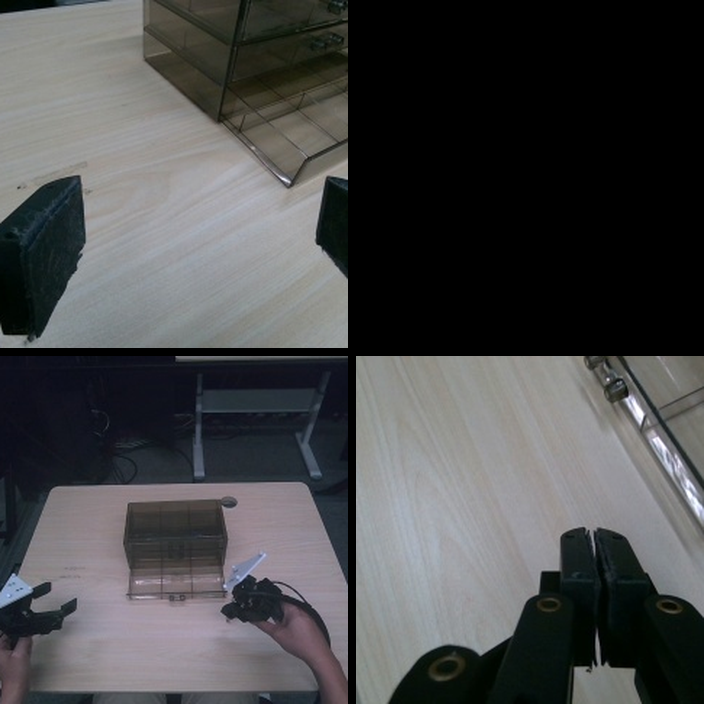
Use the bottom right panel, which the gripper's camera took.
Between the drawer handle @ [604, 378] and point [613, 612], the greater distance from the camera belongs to the drawer handle @ [604, 378].
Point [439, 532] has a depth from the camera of 19 cm.
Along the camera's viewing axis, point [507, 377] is 21 cm out.
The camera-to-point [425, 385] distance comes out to 21 cm.
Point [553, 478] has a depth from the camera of 19 cm.
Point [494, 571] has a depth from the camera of 18 cm.
